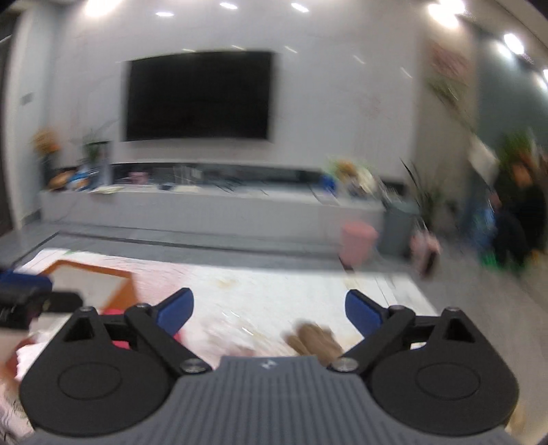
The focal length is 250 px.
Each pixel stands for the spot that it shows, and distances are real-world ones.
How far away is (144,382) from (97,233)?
2120 millimetres

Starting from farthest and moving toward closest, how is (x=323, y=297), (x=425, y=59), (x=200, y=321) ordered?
1. (x=425, y=59)
2. (x=323, y=297)
3. (x=200, y=321)

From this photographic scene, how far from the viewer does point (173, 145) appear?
6.006ft

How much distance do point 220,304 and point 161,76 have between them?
178.5cm

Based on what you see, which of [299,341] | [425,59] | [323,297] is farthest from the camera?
[425,59]

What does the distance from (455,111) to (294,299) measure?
7.372 ft

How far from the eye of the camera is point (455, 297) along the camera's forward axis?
3.904ft

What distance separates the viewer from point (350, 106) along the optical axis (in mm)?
1707

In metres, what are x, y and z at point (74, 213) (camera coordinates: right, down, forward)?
(-1.722, -0.143, 1.775)

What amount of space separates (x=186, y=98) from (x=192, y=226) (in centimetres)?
94.1

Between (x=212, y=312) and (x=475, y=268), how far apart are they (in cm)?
199.6

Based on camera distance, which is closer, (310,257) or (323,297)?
(323,297)

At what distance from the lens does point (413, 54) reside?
4.900ft

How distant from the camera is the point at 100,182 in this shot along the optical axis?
72.65 inches

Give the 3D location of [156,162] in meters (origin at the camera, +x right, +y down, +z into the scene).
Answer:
(-0.928, -0.544, 1.886)

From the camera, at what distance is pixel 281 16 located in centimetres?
143.8

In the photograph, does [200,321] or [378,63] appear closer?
[200,321]

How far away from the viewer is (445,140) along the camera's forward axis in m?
1.75

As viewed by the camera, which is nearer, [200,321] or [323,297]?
[200,321]

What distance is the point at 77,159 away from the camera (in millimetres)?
1841

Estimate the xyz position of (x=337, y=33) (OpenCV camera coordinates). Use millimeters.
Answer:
(507, -1494, 1480)

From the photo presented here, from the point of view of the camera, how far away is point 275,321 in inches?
19.54

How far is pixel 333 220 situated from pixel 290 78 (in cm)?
108.8
